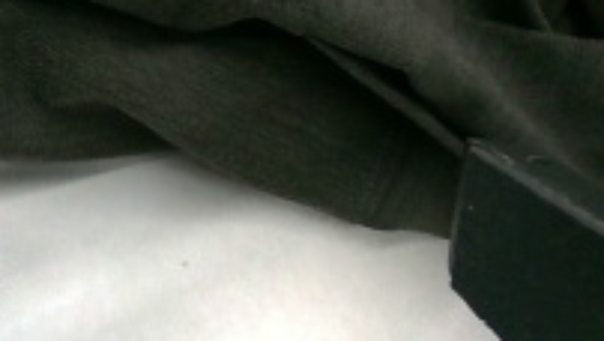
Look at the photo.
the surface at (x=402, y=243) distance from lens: 21.4 centimetres
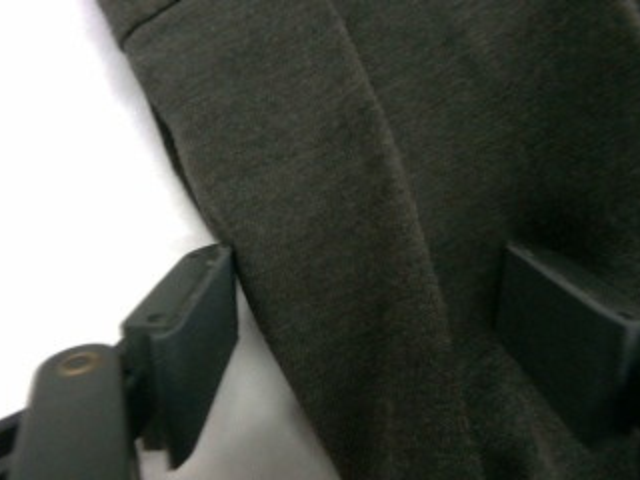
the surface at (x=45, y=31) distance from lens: 13.3 centimetres
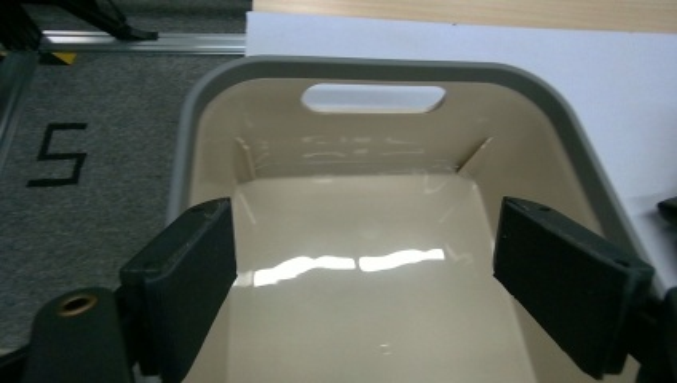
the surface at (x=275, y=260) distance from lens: 21.8 centimetres
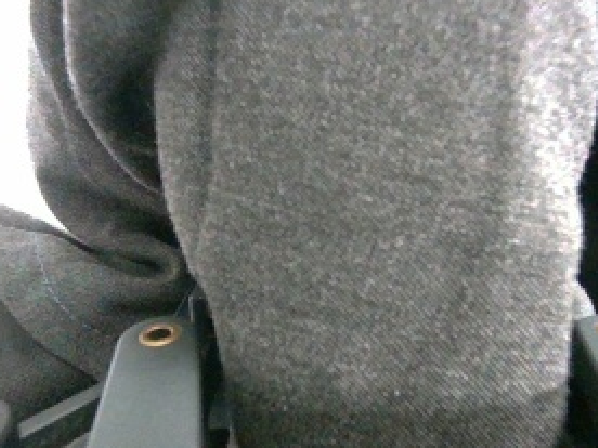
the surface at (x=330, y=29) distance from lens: 5.9 centimetres
